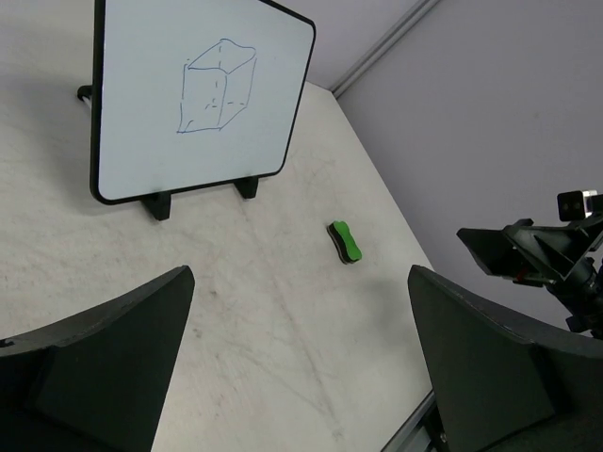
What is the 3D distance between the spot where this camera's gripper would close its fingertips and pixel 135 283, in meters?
0.243

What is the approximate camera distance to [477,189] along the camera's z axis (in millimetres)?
837

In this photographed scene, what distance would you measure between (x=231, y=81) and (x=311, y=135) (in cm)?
37.8

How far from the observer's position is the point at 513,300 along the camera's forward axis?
2.660 feet

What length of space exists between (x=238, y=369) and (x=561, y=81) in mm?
810

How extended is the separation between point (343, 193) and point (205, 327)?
43.0cm

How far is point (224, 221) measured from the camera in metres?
0.455

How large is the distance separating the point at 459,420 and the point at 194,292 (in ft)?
1.029

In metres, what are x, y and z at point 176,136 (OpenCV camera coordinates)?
(-0.126, -0.095, 0.364)

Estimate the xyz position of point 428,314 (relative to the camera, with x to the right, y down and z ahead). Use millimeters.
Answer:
(43, 29, 127)

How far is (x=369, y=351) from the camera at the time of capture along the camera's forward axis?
52.4 centimetres

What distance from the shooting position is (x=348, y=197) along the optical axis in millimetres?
725

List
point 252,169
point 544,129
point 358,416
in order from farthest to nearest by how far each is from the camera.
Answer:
1. point 544,129
2. point 252,169
3. point 358,416

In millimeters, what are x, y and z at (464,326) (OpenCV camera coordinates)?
(43, 25, 98)

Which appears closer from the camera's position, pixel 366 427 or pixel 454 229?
pixel 366 427

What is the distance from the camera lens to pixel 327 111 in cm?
88.8

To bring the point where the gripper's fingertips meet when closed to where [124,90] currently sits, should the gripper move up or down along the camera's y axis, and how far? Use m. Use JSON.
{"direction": "up", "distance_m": 0.132}

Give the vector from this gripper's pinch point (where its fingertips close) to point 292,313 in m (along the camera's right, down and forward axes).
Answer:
(-0.012, 0.083, 0.307)

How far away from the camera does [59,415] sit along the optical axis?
69mm

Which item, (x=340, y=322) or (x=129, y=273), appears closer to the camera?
(x=129, y=273)

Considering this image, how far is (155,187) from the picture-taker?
370 mm

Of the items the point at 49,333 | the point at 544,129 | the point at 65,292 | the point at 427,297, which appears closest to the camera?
the point at 49,333

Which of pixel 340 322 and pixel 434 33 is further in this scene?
pixel 434 33

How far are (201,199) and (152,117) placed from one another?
132mm

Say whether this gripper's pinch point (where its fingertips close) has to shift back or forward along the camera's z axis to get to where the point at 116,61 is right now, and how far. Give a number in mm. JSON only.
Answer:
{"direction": "forward", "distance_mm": 133}

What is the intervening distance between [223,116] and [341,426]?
1.224 feet

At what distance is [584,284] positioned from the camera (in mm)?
438
